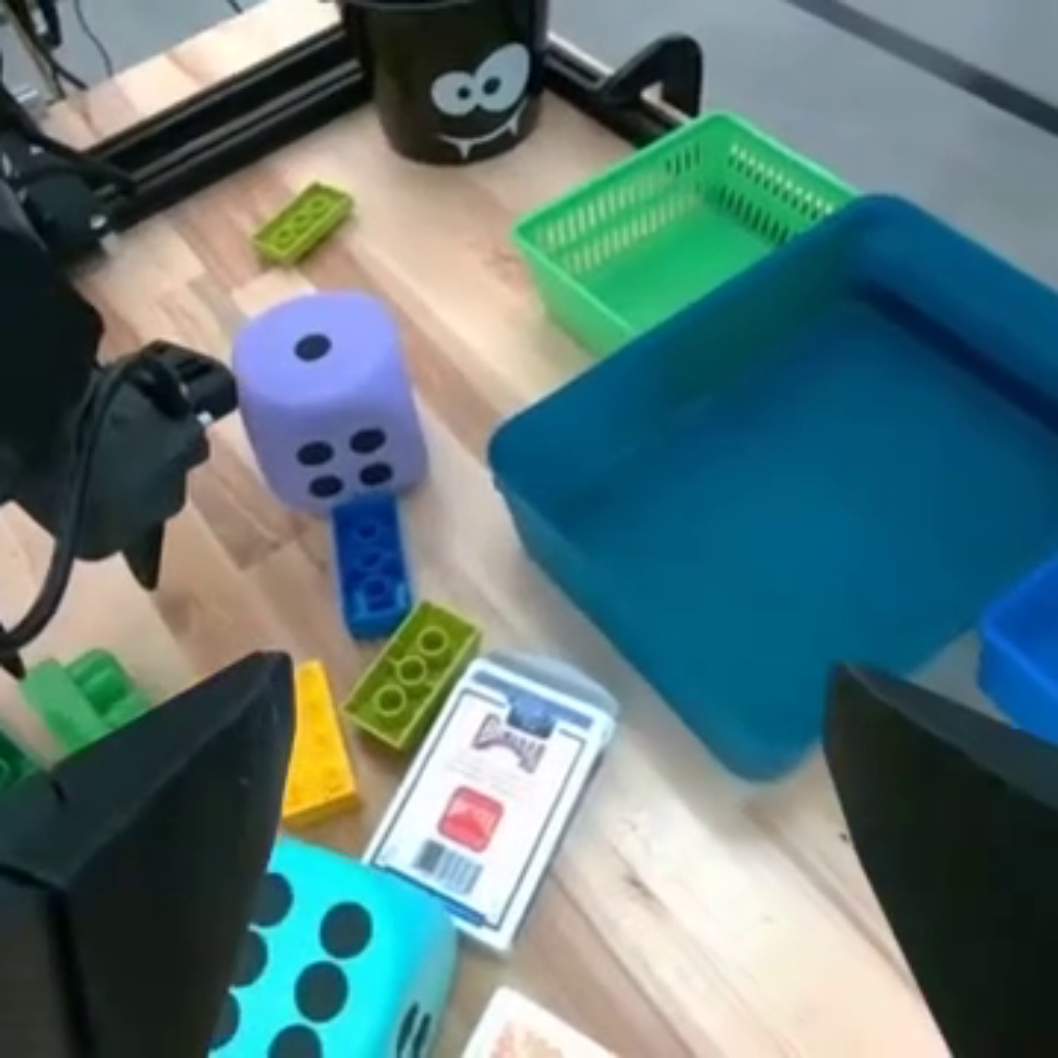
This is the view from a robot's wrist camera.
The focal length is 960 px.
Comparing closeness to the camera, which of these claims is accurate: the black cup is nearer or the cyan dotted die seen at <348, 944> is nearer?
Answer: The cyan dotted die is nearer.
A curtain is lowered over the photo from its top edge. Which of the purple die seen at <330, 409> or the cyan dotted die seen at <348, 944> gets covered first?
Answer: The purple die.
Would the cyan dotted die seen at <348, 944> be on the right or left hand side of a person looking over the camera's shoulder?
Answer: Left.
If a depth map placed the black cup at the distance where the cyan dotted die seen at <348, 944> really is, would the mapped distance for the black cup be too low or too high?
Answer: Too low.
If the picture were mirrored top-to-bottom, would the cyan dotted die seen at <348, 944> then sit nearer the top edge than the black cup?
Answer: Yes.
